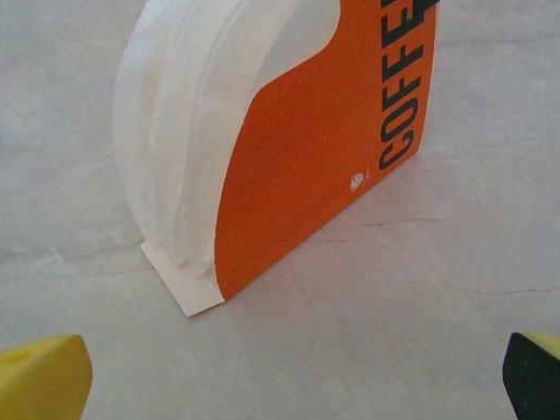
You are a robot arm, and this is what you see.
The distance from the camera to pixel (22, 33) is 12.9 in.
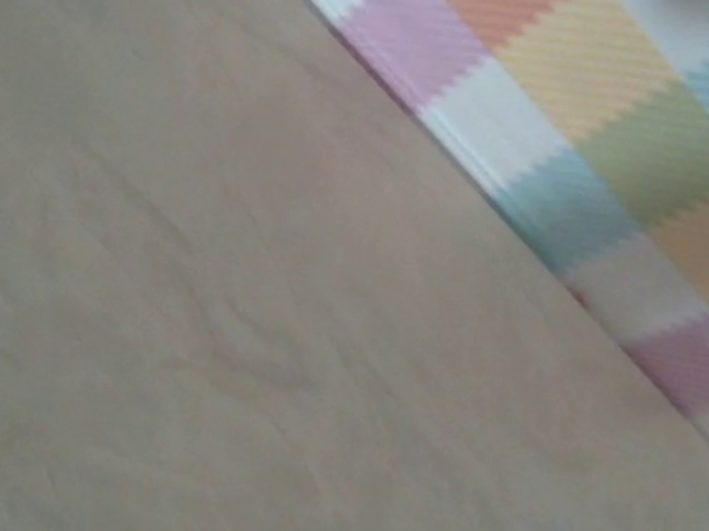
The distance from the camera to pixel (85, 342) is 13.0 in.
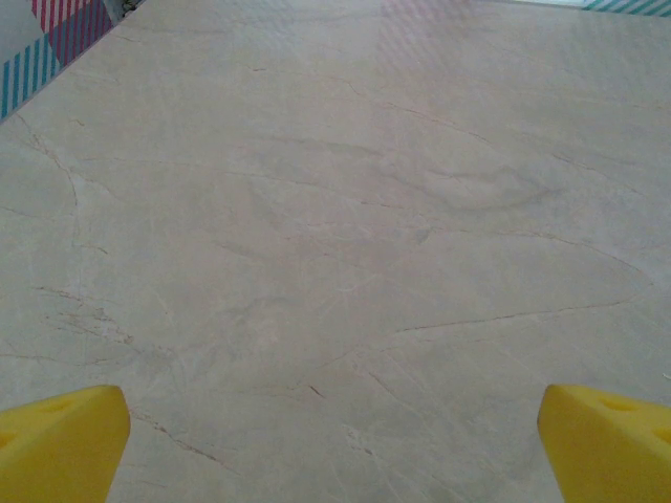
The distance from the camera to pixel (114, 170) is 8.8 in.
